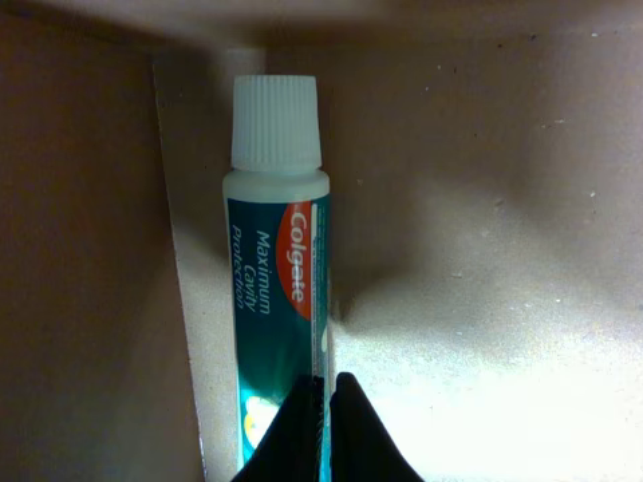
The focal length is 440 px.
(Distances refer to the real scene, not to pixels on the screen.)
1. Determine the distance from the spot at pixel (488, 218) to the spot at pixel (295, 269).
1.8 in
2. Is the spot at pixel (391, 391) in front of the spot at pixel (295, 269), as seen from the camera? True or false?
False
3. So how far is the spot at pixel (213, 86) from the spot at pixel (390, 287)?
2.4 in
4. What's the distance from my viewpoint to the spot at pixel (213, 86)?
3.8 in
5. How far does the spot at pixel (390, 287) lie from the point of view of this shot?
4.1 in
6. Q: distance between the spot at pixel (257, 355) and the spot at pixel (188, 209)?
1.5 in
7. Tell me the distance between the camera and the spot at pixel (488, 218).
3.8 in
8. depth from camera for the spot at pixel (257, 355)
3.4 in
